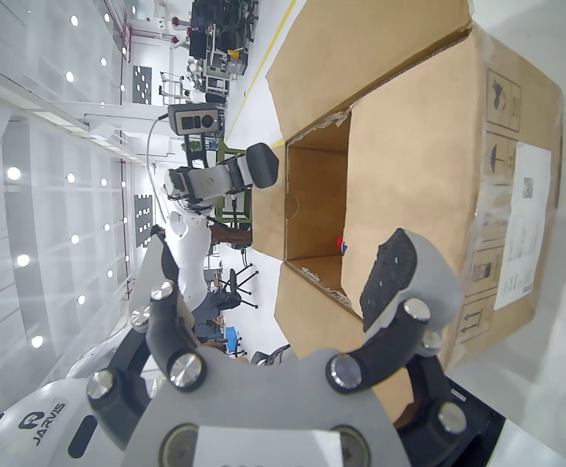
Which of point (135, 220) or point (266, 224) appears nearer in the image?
point (266, 224)

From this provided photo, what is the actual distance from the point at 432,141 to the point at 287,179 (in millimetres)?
319

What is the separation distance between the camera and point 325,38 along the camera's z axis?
0.224m

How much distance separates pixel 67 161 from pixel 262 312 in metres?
5.191

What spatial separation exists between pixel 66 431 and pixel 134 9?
305.92 inches

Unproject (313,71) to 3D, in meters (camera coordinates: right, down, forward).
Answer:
(0.052, -0.200, 0.261)

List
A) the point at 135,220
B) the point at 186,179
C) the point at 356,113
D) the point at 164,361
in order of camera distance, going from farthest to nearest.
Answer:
the point at 135,220
the point at 186,179
the point at 356,113
the point at 164,361

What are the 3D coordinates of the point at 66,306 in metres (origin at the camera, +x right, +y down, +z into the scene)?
(-4.172, 1.601, 4.079)

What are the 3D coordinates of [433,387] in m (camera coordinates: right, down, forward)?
(0.054, 0.053, 0.064)

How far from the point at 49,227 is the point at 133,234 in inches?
90.73

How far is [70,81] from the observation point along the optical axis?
3895 millimetres

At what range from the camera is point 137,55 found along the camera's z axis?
5176 millimetres

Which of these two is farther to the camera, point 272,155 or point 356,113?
point 272,155

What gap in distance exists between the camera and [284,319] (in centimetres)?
38.9

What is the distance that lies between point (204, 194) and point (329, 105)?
0.649ft

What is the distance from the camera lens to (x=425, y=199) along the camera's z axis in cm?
14.7

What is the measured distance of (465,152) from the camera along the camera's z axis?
119 mm

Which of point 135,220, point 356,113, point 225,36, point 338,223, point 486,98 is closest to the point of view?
point 486,98

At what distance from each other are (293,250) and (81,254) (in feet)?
19.606

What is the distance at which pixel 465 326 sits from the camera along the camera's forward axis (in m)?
0.138

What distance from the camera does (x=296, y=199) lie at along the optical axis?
0.452m

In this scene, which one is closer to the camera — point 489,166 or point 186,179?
point 489,166

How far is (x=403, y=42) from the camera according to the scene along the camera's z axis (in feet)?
0.490
